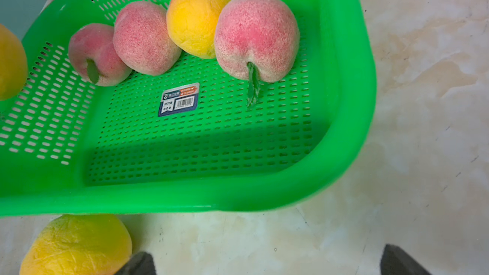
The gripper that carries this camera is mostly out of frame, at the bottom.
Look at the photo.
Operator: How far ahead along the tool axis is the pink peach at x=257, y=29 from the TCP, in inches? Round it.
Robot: 6
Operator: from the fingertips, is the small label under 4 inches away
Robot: No.
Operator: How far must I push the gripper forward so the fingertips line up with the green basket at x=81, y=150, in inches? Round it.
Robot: 8
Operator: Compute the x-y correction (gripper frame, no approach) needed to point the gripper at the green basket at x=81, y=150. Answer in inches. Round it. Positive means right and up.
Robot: (-9, -3)
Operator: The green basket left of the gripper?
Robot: Yes.
